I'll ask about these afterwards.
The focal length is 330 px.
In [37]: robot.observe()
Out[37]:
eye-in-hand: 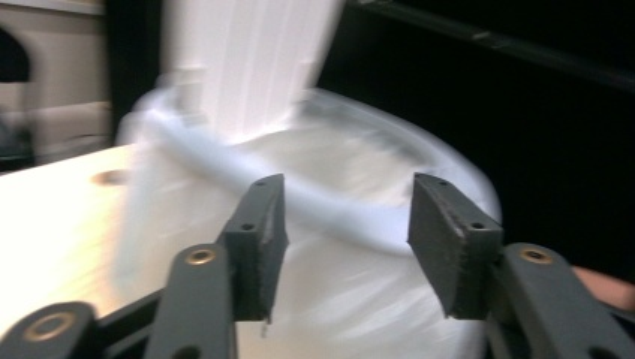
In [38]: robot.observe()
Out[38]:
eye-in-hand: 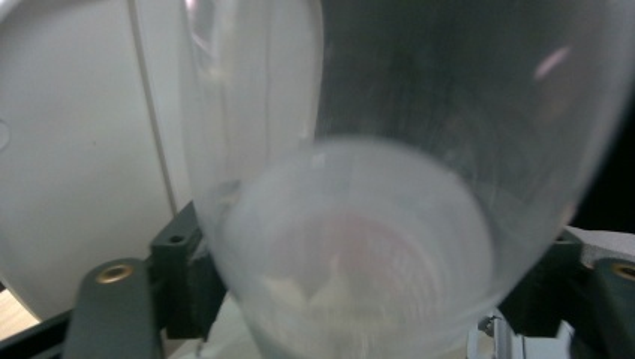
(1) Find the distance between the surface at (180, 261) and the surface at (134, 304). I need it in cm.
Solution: 1.3 cm
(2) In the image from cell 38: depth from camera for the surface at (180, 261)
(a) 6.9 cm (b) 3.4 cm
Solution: (a)
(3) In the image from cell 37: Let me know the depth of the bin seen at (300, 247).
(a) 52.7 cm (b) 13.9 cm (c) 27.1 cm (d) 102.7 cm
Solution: (b)
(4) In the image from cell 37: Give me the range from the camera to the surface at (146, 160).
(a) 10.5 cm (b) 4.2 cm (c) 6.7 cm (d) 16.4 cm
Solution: (d)
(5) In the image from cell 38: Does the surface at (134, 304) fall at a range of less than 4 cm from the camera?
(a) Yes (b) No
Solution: (b)
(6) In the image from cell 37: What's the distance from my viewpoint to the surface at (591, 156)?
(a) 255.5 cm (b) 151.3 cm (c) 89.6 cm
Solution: (c)
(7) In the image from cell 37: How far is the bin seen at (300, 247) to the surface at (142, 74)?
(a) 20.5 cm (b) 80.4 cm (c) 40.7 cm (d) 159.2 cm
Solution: (d)
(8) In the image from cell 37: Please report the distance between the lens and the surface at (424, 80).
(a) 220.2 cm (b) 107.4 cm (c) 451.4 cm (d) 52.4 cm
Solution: (b)
